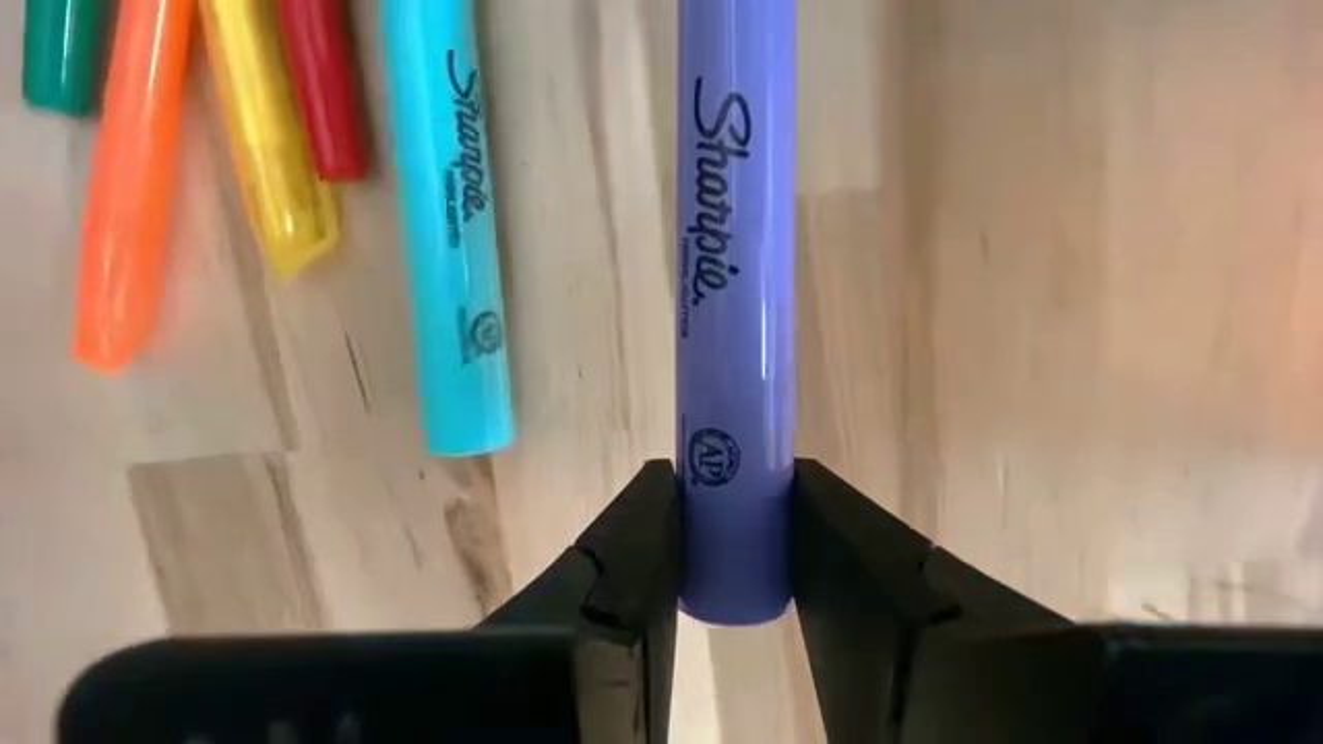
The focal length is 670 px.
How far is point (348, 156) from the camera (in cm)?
13.5
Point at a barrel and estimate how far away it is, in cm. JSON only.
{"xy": [736, 542], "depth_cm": 9.1}
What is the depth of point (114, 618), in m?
0.172
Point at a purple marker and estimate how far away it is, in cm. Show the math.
Pixel: (736, 246)
Edges: (677, 313), (794, 313)
Span in the image = 794 - 677 = 117 px
Physical span ≈ 1.6 cm
Distance = focal length × physical span / span in the image = 670 × 1.6 / 117 = 9.2 cm
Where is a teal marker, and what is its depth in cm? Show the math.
Pixel: (459, 228)
Edges: (404, 231), (494, 222)
Span in the image = √((494 - 404)² + (231 - 222)²) = 90 px
Physical span ≈ 1.7 cm
Distance = focal length × physical span / span in the image = 670 × 1.7 / 90 = 12.7 cm
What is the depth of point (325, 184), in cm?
14.0
